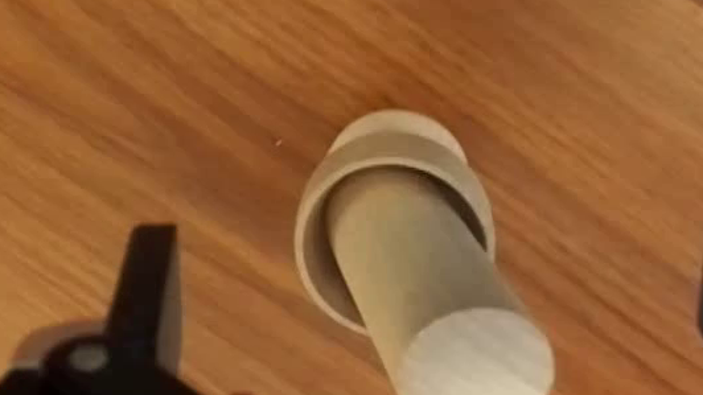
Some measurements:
range offset the point at x=617, y=382 behind the point at x=510, y=358: 0.128m.
the block near x=416, y=252 depth (from camera): 0.223m.
closest between the point at x=364, y=243 and the point at x=613, y=259: The point at x=364, y=243.
